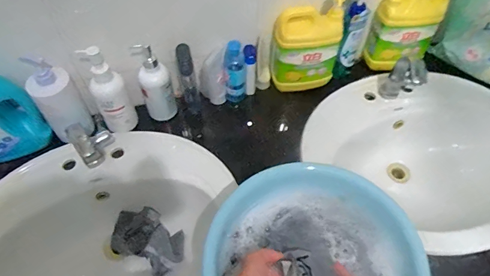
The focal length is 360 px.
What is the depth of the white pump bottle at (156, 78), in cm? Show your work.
Opposite edges: (145, 44), (165, 121)
Real span: about 17.6 cm
Span in the image = sqrt((165 - 145)^2 + (121 - 44)^2) = 80 px
Depth = focal length * real span / span in the image = 360 * 17.6 / 80 = 79.2 cm
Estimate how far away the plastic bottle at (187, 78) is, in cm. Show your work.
Opposite edges: (180, 43), (195, 114)
Real span: about 16.4 cm
Span in the image = sqrt((195 - 180)^2 + (114 - 43)^2) = 73 px
Depth = focal length * real span / span in the image = 360 * 16.4 / 73 = 80.9 cm
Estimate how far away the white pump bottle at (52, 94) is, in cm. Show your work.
Opposite edges: (38, 60), (89, 135)
Real span: about 18.9 cm
Span in the image = sqrt((89 - 38)^2 + (135 - 60)^2) = 91 px
Depth = focal length * real span / span in the image = 360 * 18.9 / 91 = 74.8 cm
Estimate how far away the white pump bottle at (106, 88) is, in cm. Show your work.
Opposite edges: (90, 46), (126, 131)
Real span: about 19.6 cm
Span in the image = sqrt((126 - 90)^2 + (131 - 46)^2) = 92 px
Depth = focal length * real span / span in the image = 360 * 19.6 / 92 = 76.7 cm
